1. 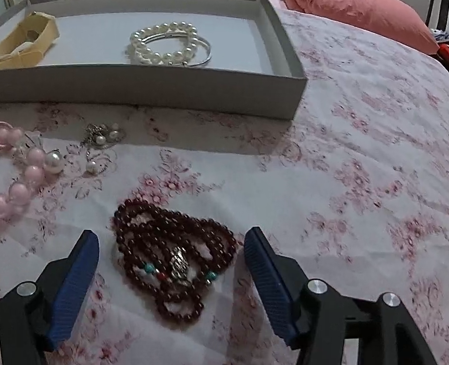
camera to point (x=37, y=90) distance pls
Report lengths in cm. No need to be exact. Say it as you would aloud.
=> Fifteen centimetres.
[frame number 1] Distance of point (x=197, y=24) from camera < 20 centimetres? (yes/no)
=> No.
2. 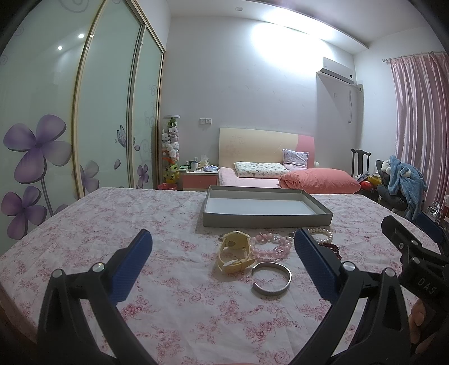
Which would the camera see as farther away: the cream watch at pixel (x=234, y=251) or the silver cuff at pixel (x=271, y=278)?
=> The cream watch.
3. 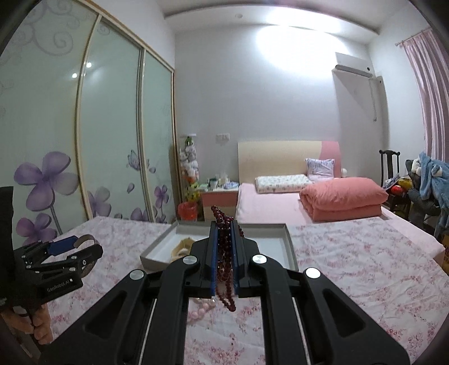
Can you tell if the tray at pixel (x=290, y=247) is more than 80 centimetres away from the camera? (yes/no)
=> No.
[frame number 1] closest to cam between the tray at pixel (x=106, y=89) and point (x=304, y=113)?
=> The tray at pixel (x=106, y=89).
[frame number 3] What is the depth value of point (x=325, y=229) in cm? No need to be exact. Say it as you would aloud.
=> Forty-four centimetres.
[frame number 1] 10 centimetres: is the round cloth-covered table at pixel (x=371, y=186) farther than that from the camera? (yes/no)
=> Yes.
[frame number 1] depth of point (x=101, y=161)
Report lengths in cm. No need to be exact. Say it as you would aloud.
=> Fourteen centimetres.
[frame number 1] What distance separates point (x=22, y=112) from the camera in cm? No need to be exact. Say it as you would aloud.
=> Sixteen centimetres.
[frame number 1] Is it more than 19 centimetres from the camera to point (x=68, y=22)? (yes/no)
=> Yes.
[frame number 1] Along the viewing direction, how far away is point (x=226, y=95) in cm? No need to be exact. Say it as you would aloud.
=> Sixteen centimetres.
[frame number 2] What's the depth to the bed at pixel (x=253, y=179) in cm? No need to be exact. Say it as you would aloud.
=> One hundred eighty-nine centimetres.
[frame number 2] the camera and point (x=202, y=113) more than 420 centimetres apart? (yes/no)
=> No.
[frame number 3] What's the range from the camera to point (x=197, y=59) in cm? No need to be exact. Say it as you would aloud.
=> Two hundred twelve centimetres.
